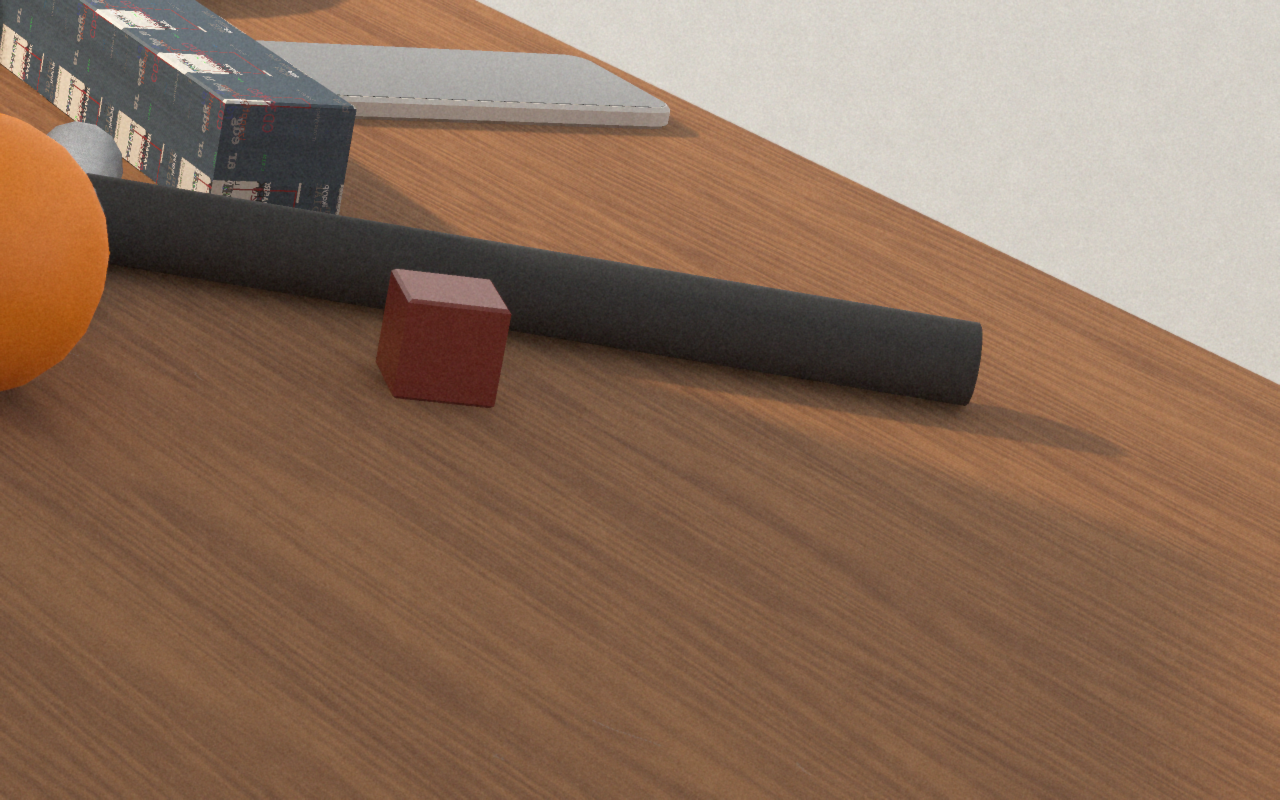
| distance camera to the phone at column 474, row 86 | 145 cm |
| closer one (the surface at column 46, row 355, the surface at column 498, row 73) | the surface at column 46, row 355 |
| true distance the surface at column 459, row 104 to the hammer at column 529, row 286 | 25 cm |
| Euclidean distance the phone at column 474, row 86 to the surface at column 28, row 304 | 45 cm |
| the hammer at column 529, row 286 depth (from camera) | 119 cm |
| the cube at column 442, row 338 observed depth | 112 cm |
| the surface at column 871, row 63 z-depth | 544 cm |
